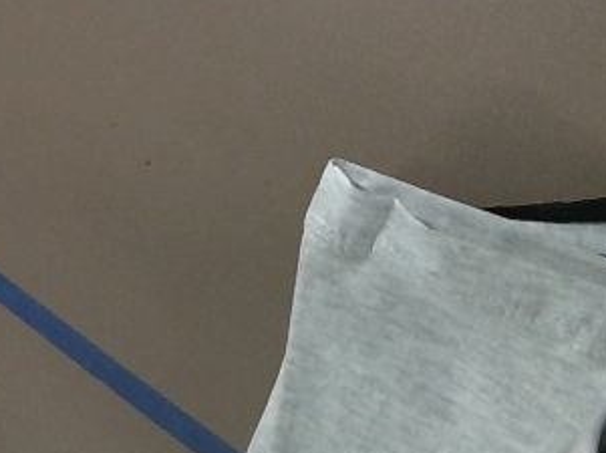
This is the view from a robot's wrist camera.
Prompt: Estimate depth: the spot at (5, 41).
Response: 14.9 inches

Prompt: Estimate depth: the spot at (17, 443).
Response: 14.7 inches

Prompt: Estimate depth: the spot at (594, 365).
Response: 10.2 inches

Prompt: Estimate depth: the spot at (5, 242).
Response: 14.9 inches

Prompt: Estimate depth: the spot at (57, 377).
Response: 14.3 inches

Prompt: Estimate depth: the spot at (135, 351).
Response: 13.7 inches

